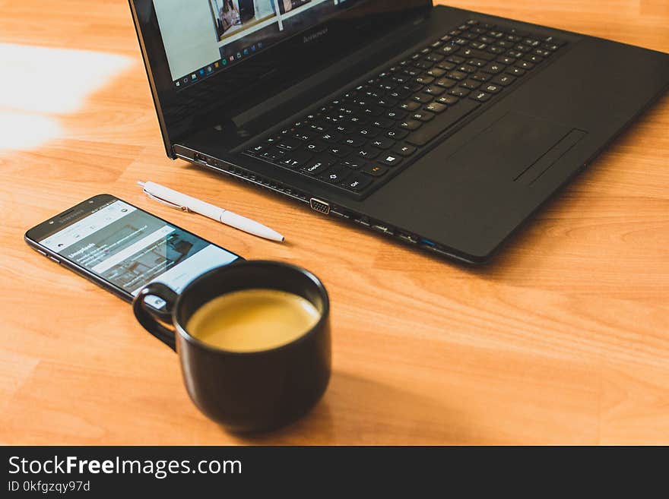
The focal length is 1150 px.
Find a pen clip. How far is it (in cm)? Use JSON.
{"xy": [166, 202], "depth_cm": 98.5}
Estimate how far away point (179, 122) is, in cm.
100.9
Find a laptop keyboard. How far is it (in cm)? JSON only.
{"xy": [405, 107], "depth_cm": 104.9}
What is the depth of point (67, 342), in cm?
85.2
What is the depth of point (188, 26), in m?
0.991
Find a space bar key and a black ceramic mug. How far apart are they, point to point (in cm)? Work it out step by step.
Space bar key: pixel (442, 122), depth ≈ 102.8 cm
Black ceramic mug: pixel (245, 372), depth ≈ 72.8 cm
Difference across the image ≈ 24.4 cm
Depth difference = 102.8 − 72.8 = 30.0 cm
Distance = √(difference across the image² + depth difference²) = √(24.4² + 30.0²) = 38.7 cm
